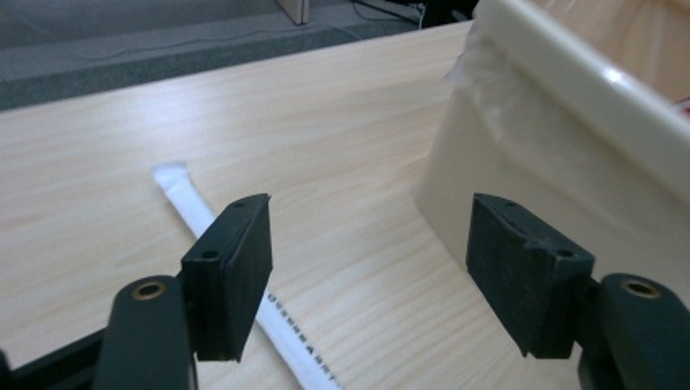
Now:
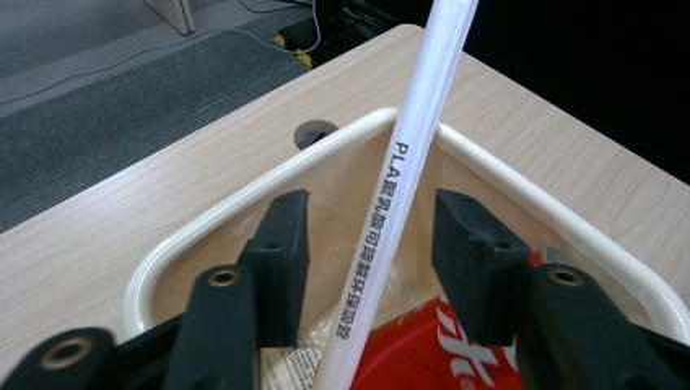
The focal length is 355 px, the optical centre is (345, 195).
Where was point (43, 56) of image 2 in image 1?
[178, 20]
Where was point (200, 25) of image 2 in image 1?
[313, 19]
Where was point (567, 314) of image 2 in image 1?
on the gripper
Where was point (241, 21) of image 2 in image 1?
[349, 23]
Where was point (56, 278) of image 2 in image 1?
[269, 103]
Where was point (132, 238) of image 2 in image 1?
[326, 93]
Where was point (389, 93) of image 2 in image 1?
hidden
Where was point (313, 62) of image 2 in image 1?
hidden
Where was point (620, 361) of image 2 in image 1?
on the gripper
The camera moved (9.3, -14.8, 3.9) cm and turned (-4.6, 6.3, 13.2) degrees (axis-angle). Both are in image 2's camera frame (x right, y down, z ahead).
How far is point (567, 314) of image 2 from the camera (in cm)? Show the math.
Match in image 1: it moves with the camera, so can't triangulate
Depth ≈ 5.7 cm
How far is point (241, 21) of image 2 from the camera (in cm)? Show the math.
Match in image 1: (349, 23)
Lens distortion: small
With the camera's turn undone = (349, 23) rotated by (4.6, -6.3, -13.2) degrees = (264, -7)
Parallax in y = -7 − 21 = -28 px
Pixels from centre = -7 − 195 = -202 px
Depth = (focal length × move down − pixels from centre × move ahead) ÷ parallax = (355 × (-14.8) − (-202) × 3.9) ÷ (-28) = (-5254 − (-787.8)) ÷ (-28) = -4466.2 ÷ (-28) = 159.5 cm
